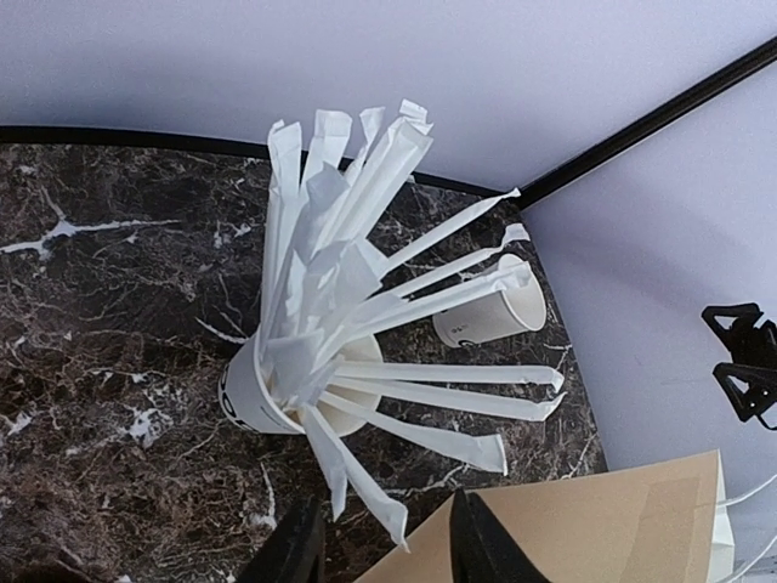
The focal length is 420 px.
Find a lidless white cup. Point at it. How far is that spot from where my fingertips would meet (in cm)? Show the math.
Where the fingertips would meet: at (388, 514), depth ≈ 9.2 cm
Lidless white cup: at (500, 315), depth ≈ 40.9 cm
Ahead = object depth - fingertip depth = 40.9 - 9.2 = 31.7 cm
Right of the fingertips ≈ 12.1 cm
Down from the fingertips ≈ -3.2 cm
Total distance = √(ahead² + right² + down²) = √(31.7² + 12.1² + (-3.2)²) = 34.1 cm
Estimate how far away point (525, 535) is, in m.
0.27
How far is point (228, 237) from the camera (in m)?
0.35
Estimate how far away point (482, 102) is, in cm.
49.2
